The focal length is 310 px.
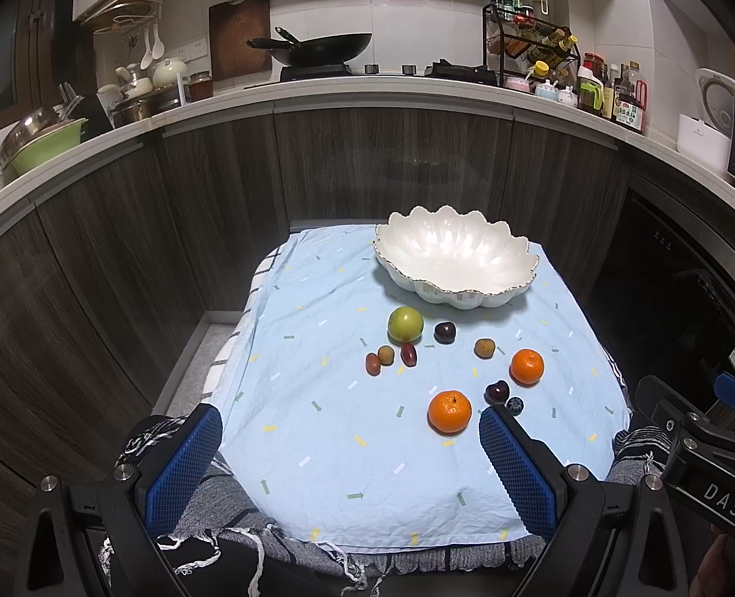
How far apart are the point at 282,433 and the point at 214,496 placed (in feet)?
0.379

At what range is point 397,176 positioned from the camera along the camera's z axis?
0.761 metres

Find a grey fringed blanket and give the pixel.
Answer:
(232,537)

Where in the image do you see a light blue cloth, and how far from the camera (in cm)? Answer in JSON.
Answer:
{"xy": [354, 455], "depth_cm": 29.3}

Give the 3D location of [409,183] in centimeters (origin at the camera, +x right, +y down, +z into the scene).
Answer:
(10.9, -29.7, 76.9)

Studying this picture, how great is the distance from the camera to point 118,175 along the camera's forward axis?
0.559m

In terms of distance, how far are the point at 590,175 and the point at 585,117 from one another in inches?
7.12

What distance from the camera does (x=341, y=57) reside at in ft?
2.477

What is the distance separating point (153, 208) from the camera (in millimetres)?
728

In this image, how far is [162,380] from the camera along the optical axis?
788 millimetres

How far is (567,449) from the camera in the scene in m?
0.279

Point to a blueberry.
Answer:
[515, 405]

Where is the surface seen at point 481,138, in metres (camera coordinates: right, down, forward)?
(0.287, -0.401, 0.676)

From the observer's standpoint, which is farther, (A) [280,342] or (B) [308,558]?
(A) [280,342]

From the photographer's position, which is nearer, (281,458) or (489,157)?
(281,458)

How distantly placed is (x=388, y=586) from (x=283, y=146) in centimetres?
87.4

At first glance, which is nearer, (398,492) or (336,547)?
(336,547)

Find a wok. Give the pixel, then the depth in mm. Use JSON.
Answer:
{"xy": [324, 50], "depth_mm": 702}

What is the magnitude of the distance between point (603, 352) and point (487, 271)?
0.263m

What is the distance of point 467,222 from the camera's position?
0.610 m

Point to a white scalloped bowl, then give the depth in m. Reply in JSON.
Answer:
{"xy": [457, 264], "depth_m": 0.577}

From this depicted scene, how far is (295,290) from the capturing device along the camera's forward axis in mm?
509

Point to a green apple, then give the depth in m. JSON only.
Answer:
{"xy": [406, 324], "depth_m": 0.403}
